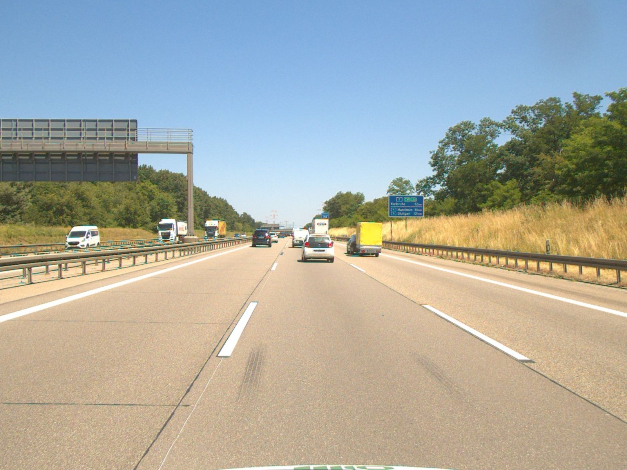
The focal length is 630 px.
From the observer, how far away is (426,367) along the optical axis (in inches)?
282

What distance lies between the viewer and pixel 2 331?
9039mm

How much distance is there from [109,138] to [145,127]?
10.6 ft

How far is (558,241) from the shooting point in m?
29.0

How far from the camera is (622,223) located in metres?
26.1

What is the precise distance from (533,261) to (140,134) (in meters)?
31.1

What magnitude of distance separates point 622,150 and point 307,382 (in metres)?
40.4

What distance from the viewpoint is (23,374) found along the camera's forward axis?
6.40 m

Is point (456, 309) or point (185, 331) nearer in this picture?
point (185, 331)

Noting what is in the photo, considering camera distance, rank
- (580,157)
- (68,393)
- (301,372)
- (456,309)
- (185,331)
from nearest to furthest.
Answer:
1. (68,393)
2. (301,372)
3. (185,331)
4. (456,309)
5. (580,157)

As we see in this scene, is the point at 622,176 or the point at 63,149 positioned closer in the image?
the point at 622,176

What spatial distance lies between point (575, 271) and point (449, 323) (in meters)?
15.0

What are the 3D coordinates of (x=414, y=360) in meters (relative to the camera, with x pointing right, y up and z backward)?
(1.20, -1.43, -7.60)

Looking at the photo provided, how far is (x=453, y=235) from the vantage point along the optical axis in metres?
50.7

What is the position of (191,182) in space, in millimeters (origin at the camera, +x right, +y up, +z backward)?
(-9148, 3779, -47558)

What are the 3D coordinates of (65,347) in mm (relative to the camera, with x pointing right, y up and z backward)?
(-3098, -1335, -7896)

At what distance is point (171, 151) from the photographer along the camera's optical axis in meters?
47.4

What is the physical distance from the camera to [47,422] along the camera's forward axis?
4.89 metres

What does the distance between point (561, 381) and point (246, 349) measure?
12.2 ft

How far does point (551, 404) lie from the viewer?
5.63 metres

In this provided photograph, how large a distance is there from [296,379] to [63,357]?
2873mm

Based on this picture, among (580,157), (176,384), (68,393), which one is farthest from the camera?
(580,157)
